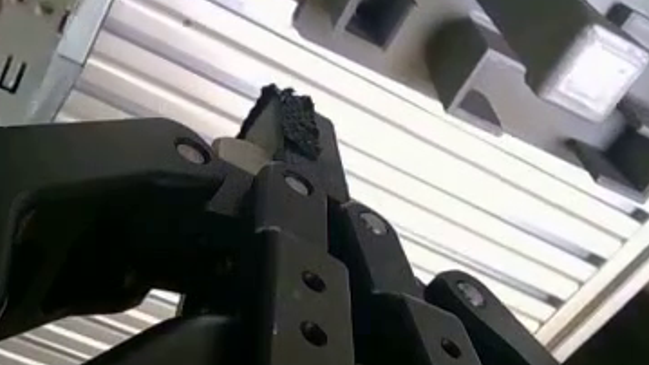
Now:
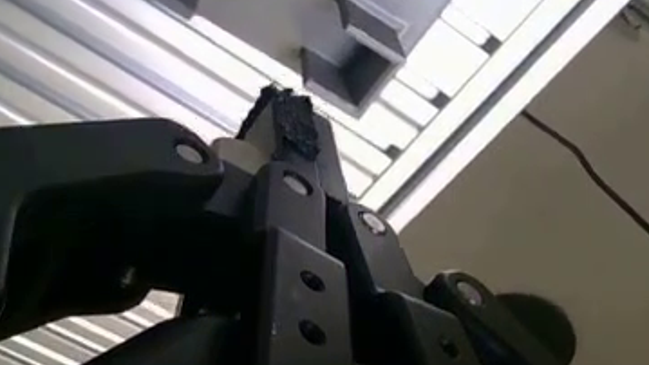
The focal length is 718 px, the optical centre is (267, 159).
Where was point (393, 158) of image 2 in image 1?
[641, 221]
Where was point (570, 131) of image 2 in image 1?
out of view
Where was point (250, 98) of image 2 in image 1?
[514, 184]
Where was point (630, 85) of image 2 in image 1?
out of view
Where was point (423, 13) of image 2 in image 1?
out of view
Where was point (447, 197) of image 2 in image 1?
hidden
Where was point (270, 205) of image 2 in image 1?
on the gripper
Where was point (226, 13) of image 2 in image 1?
[505, 117]
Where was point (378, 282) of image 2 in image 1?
on the gripper
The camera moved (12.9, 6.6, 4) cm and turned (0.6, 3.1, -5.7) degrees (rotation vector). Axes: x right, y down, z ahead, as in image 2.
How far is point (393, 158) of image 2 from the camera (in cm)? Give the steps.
In image 1: (641, 221)
Lens distortion: small
Corrected for the turn = (641, 221) rotated by (-0.6, -3.1, 5.7) degrees = (585, 261)
Parallax in x = 585 − 393 = 192 px
Pixels from centre = 585 − 267 = 318 px
Depth = (focal length × move right − pixels from centre × move ahead) / parallax = (718 × 12.9 − 318 × 4) / 192 = (9262.2 − 1272) / 192 = 7990.2 / 192 = 41.6 cm
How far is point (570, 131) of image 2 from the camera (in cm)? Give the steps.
In image 1: out of view, so can't triangulate
Estimated depth ≈ 128.5 cm
